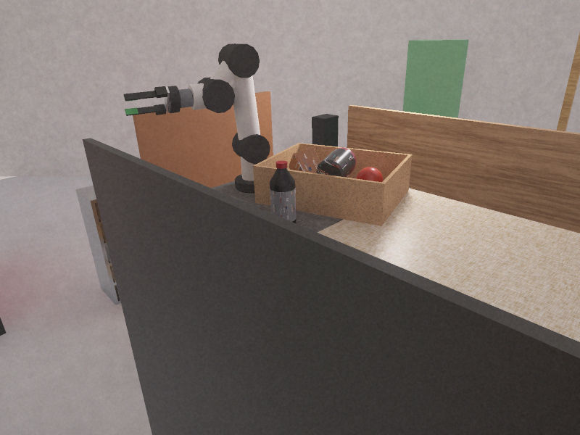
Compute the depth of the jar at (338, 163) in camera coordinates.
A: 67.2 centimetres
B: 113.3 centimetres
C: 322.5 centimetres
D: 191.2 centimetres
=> B
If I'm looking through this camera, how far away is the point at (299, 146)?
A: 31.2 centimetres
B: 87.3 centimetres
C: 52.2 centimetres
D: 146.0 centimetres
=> D
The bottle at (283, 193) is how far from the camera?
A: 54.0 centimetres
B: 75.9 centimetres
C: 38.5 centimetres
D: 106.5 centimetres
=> D
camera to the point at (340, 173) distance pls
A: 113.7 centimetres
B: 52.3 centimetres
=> A
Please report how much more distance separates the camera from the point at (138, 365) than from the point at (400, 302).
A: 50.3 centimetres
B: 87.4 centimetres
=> B
